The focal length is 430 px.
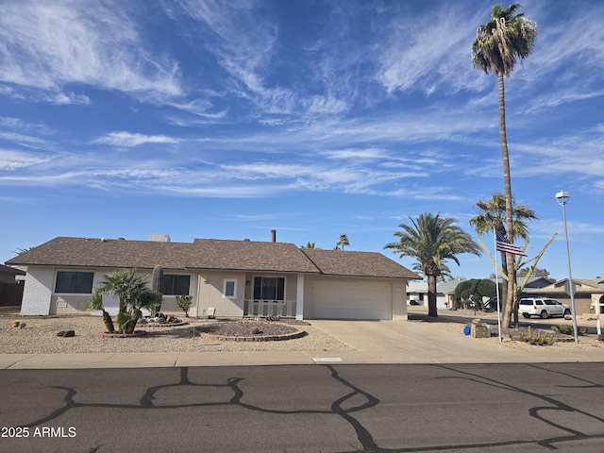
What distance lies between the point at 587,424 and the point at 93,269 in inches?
950

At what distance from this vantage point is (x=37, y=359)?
1145 cm

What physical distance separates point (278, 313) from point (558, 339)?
14106 millimetres

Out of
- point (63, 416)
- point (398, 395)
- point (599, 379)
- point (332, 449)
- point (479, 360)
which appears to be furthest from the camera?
point (479, 360)

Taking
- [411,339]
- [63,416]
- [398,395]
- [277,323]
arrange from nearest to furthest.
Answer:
[63,416] < [398,395] < [411,339] < [277,323]

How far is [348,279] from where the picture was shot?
26906mm

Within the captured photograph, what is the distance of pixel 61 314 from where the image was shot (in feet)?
78.7

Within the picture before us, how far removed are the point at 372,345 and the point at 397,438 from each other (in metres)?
9.96

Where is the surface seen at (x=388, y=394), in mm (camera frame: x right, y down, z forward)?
(1700, 3317, 8438)

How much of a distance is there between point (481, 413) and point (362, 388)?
245cm

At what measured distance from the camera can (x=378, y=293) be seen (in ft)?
89.3

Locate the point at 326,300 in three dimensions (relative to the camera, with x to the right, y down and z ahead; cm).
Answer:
(149, 460, 2661)

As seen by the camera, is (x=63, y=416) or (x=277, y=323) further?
(x=277, y=323)

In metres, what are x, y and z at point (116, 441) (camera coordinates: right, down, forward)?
(-2.43, 2.81, 5.62)

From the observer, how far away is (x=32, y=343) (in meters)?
13.8

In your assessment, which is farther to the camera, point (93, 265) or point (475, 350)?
point (93, 265)

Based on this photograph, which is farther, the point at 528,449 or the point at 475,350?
the point at 475,350

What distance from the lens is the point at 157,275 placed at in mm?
19578

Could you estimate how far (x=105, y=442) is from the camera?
5.57 metres

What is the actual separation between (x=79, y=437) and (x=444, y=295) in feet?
223

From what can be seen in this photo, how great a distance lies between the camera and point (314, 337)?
677 inches

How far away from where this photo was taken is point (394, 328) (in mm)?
22125

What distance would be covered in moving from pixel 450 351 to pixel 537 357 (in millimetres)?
2843
